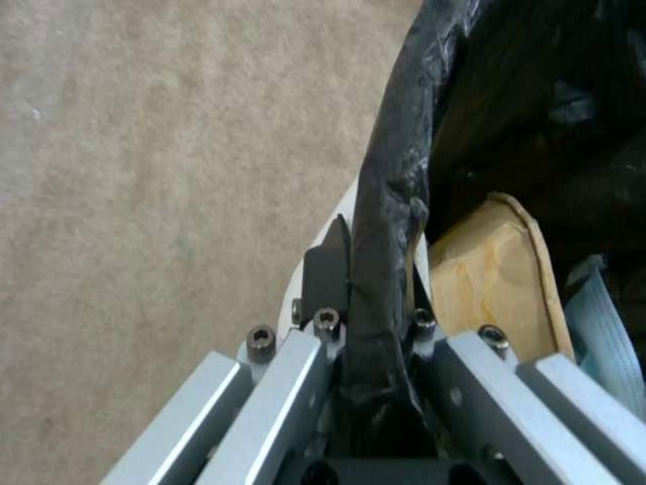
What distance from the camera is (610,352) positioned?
0.17 metres

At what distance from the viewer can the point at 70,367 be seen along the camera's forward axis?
420mm

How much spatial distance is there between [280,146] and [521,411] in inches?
24.44

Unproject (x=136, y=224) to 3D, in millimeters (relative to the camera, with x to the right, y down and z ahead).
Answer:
(-286, -17, 510)

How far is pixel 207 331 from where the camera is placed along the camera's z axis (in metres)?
0.48

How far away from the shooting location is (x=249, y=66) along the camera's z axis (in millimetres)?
683

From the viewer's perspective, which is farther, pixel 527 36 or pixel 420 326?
pixel 527 36

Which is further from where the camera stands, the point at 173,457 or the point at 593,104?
the point at 593,104

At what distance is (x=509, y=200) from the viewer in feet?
0.67

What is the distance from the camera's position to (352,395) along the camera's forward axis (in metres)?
0.09

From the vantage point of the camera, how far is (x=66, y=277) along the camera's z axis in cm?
45.6

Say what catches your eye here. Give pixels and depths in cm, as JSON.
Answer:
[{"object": "black bag", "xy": [383, 201], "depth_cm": 10.2}, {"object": "brown cardboard scrap", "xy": [498, 283], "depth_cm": 19.6}]

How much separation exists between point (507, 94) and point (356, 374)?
5.66 inches

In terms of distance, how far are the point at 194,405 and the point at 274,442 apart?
0.02 metres

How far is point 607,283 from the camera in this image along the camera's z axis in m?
0.19

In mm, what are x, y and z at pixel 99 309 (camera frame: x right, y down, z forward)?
(-309, 73, 456)

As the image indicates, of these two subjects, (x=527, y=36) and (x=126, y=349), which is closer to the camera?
(x=527, y=36)

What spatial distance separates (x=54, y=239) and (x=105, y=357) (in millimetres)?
152
